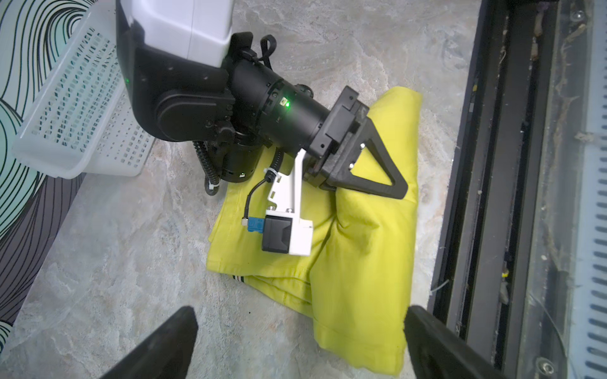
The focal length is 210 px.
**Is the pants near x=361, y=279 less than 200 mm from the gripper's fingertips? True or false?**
true

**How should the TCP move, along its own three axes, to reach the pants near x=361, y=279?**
54 mm right, then 61 mm down, then 73 mm forward

